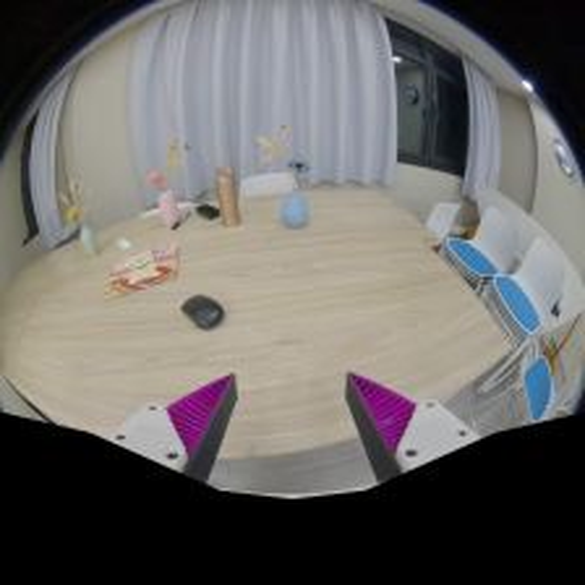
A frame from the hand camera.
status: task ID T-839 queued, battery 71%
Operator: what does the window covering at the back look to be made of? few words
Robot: Pleated fabric
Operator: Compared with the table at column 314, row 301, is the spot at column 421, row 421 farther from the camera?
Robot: Nope.
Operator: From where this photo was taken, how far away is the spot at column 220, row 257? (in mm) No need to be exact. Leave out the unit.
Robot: 604
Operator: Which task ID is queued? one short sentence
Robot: The queued task ID is T-839.
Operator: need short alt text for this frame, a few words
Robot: Gripper facing a meeting table with vases
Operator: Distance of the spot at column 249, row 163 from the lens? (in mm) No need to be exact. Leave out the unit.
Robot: 1195
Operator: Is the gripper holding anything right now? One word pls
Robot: No
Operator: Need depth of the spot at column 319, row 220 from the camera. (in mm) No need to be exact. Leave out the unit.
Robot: 776
